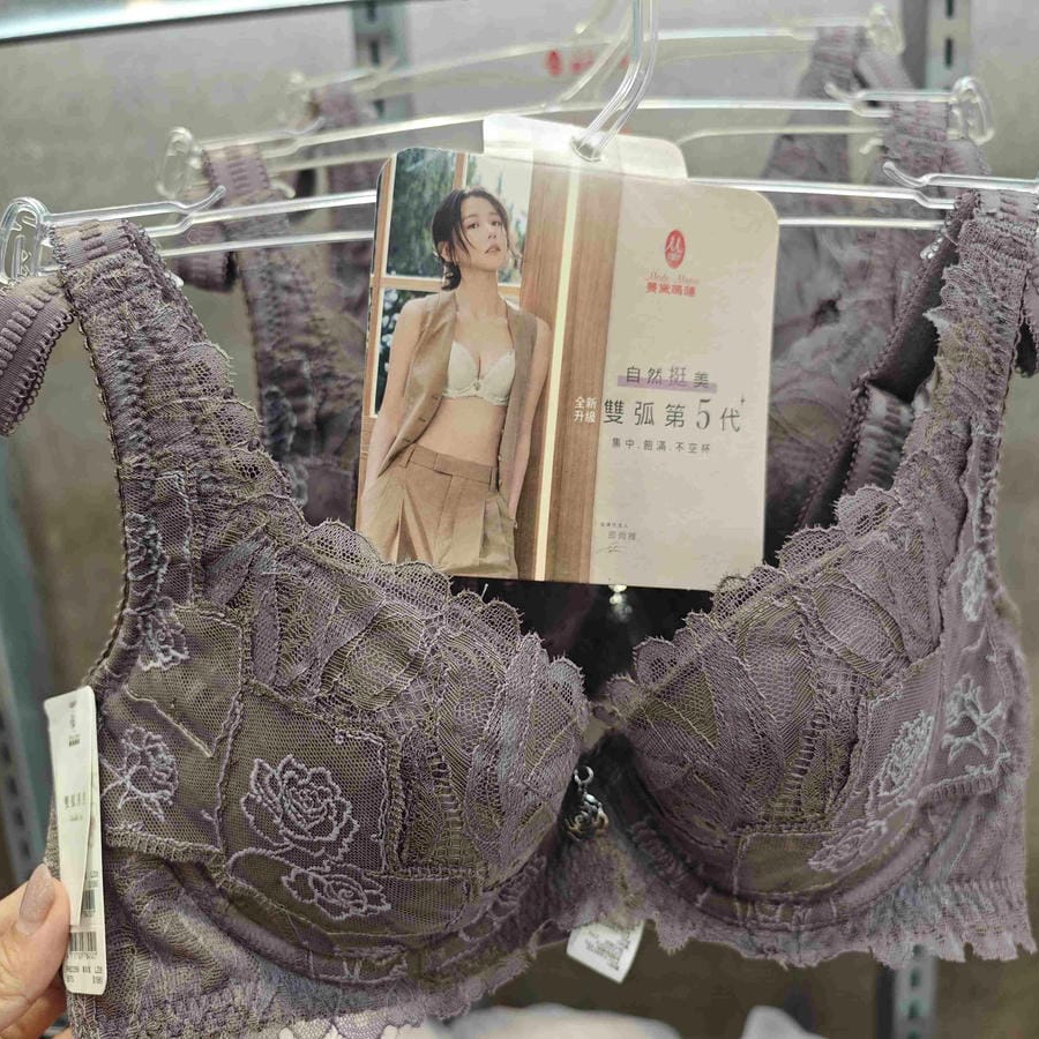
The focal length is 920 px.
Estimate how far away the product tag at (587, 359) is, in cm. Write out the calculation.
Edge pixels: (565, 124), (565, 583)
True size ≈ 13.5 cm
Size in pixels = 583 - 124 = 459 px
Distance = focal length · true size / size in pixels = 920 · 13.5 / 459 = 27.1 cm
